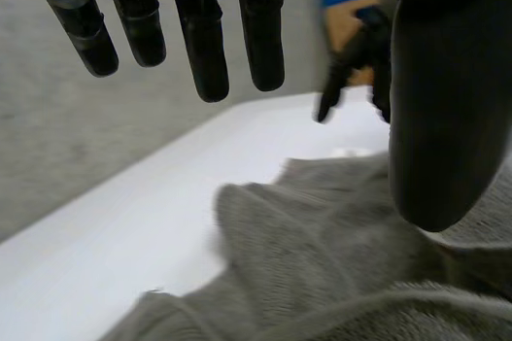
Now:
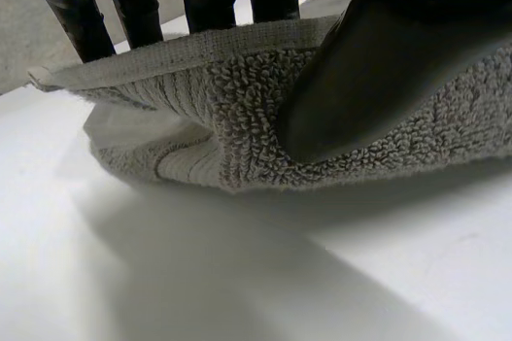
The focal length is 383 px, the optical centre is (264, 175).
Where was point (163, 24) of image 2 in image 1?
[20, 233]
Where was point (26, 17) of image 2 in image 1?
out of view
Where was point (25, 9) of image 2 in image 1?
out of view
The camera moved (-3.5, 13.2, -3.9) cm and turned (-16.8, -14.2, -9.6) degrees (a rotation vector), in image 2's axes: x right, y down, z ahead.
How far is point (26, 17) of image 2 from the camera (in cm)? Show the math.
Match in image 1: out of view, so can't triangulate
Depth by eye ~ 58.1 cm
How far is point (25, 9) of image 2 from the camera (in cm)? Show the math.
Match in image 1: out of view, so can't triangulate
Depth by eye ~ 57.7 cm
